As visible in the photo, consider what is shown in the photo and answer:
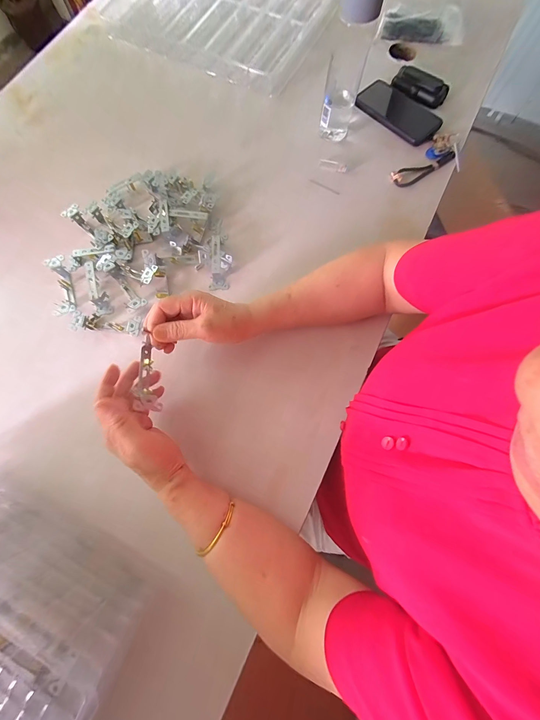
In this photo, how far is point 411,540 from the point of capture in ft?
0.741

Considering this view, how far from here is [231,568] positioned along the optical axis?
0.305 metres

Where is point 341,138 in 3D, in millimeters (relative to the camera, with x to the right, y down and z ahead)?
(141, -439, 548)

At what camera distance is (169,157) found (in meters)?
0.521

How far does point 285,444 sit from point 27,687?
0.312 metres

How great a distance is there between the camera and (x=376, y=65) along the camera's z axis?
609 mm

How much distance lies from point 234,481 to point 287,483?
73 millimetres

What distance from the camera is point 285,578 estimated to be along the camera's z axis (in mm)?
309

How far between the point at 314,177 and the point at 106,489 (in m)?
0.626

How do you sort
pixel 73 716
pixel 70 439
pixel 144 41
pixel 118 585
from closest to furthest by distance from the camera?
pixel 73 716 < pixel 118 585 < pixel 70 439 < pixel 144 41

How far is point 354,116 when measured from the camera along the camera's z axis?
21.80 inches

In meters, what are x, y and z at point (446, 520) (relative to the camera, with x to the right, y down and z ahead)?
(0.130, 0.118, 0.212)

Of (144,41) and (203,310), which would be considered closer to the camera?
(203,310)

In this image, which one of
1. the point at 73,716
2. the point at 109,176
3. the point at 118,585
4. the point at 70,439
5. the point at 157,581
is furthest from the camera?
the point at 109,176

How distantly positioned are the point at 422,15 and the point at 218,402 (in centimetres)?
99.4

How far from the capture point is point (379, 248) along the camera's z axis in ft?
1.247

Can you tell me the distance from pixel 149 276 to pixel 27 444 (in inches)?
11.84

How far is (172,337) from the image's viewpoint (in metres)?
0.343

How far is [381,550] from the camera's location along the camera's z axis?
245 mm

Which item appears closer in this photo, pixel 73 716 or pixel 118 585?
pixel 73 716

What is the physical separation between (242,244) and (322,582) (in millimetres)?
490

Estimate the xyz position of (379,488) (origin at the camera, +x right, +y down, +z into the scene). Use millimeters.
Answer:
(101, 119, 265)
